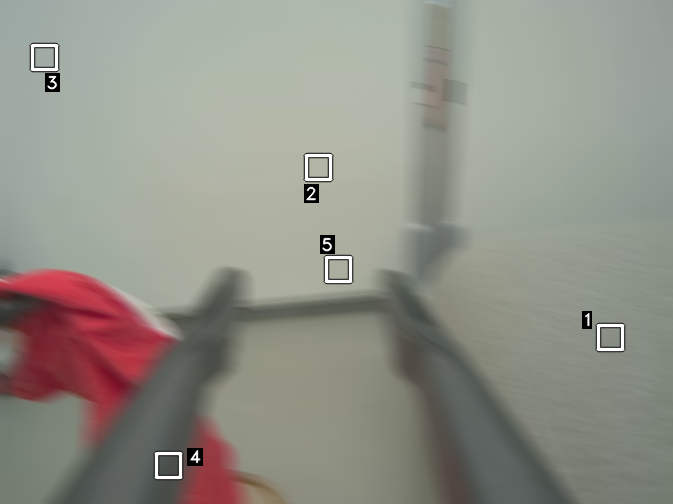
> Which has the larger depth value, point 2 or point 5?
point 5
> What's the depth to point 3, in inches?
about 21 inches
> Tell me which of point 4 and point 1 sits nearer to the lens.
point 4
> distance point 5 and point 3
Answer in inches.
about 27 inches
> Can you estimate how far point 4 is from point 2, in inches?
about 25 inches
